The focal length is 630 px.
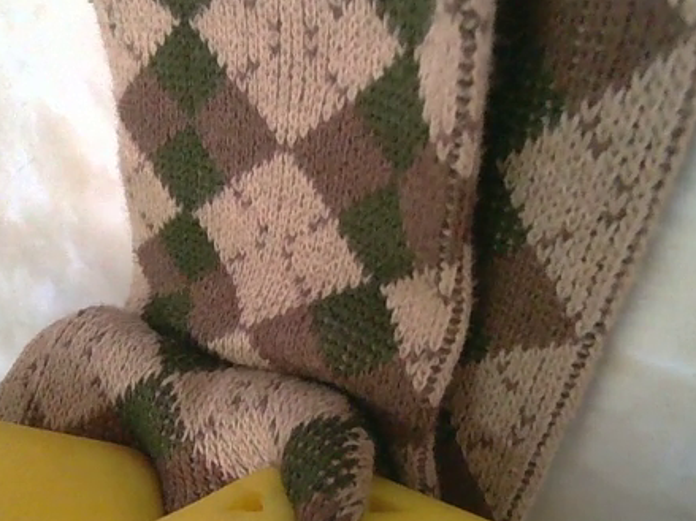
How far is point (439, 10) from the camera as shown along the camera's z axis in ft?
0.218

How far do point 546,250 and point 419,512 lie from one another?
0.035m

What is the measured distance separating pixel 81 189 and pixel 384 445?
93 mm

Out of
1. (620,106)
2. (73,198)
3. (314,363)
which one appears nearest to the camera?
(620,106)

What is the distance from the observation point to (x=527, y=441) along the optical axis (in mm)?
82

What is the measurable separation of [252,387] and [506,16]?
2.33 inches

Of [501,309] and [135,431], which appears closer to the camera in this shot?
[501,309]

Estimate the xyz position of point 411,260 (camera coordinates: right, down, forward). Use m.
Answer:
(0.008, 0.000, 0.078)

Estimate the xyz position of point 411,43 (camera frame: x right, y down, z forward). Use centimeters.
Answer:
(0.7, -2.4, 7.1)

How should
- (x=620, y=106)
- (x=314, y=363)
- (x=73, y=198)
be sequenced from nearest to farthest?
(x=620, y=106) < (x=314, y=363) < (x=73, y=198)

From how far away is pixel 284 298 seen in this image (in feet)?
0.305

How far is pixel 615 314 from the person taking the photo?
0.075m

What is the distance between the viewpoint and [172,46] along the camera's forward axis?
0.095 meters

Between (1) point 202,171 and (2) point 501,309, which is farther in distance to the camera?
(1) point 202,171

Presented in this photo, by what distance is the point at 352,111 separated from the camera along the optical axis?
7.9 centimetres

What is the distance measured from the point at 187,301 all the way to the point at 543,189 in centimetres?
6.4

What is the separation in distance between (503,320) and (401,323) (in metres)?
0.012

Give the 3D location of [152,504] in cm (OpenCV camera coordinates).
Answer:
(-3.0, 3.8, 9.4)

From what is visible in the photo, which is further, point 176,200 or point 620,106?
point 176,200

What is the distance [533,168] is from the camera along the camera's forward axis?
0.072 metres

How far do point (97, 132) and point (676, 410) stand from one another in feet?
0.378

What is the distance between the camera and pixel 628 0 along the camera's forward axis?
6.3 cm

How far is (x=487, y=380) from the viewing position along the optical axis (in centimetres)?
8.2
